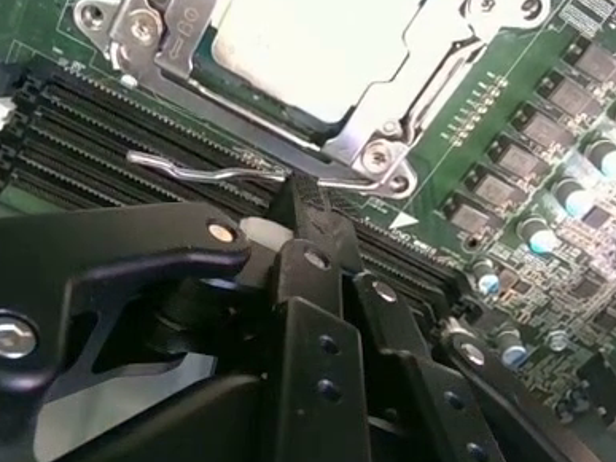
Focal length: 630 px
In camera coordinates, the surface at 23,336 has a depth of 2.7 inches.
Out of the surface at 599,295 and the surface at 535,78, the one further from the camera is the surface at 599,295.
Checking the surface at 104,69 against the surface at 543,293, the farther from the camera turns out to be the surface at 543,293.
